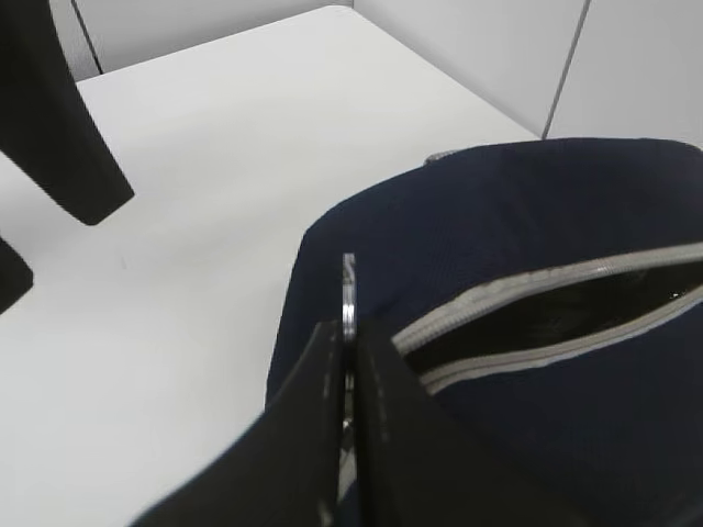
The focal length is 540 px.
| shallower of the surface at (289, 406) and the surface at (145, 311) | The surface at (289, 406). |
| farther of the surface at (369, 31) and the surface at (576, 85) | The surface at (369, 31). |
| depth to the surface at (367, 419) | 3 inches. |
